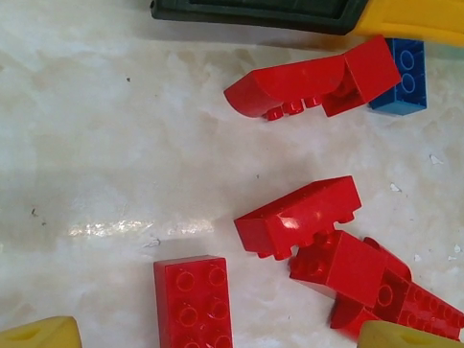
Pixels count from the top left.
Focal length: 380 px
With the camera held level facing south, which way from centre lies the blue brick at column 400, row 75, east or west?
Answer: west
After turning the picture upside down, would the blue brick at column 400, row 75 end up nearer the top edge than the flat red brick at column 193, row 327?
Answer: no
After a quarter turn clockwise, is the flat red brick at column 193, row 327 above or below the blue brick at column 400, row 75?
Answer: above
